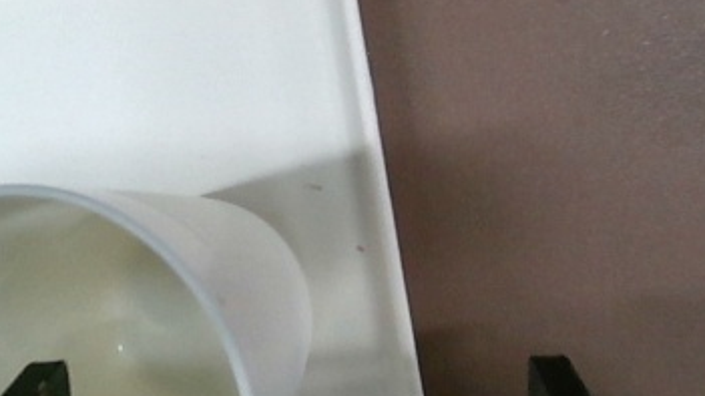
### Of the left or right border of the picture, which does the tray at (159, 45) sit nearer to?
left

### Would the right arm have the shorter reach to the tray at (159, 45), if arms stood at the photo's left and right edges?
no

